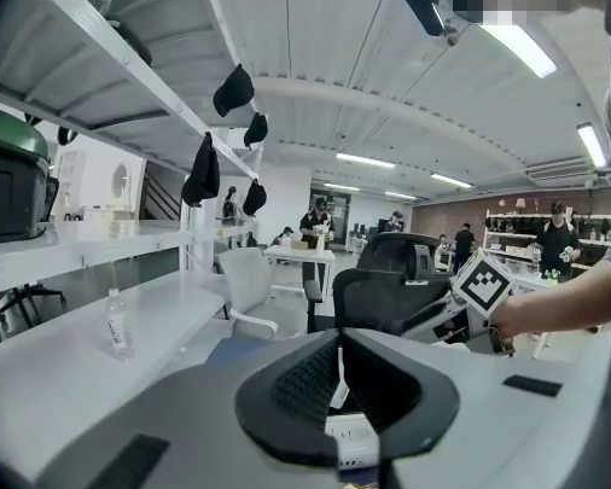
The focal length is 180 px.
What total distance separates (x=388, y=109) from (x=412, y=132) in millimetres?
887

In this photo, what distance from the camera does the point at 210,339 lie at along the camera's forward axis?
129.1cm

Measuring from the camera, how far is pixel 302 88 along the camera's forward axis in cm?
181.7

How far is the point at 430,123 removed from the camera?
183.3 centimetres

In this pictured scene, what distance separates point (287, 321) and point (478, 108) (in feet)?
10.48

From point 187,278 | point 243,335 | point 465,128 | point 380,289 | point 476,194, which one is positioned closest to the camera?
point 380,289

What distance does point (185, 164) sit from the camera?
3.877 feet

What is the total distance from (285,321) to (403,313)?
2.623 feet

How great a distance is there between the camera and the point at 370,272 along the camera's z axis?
0.55 metres

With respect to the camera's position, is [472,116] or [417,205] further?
[417,205]

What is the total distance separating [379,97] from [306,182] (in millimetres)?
2799

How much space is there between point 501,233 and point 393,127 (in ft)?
10.97

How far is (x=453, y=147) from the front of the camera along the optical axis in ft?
7.74

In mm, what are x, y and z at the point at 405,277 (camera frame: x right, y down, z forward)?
(319, 110, 530)

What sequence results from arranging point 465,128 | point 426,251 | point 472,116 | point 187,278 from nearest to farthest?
1. point 426,251
2. point 187,278
3. point 472,116
4. point 465,128

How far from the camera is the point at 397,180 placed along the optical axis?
392.8 cm

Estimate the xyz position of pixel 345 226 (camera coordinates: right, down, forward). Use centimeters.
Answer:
(100.0, -45.0, 441.9)

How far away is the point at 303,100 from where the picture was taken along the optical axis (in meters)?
2.20

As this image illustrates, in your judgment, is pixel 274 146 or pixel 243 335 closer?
pixel 243 335

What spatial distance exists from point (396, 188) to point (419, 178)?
688 mm

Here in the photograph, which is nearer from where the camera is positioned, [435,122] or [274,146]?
[435,122]

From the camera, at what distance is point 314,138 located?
3395mm

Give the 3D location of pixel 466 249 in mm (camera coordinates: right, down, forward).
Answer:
(3885, 168, 3395)
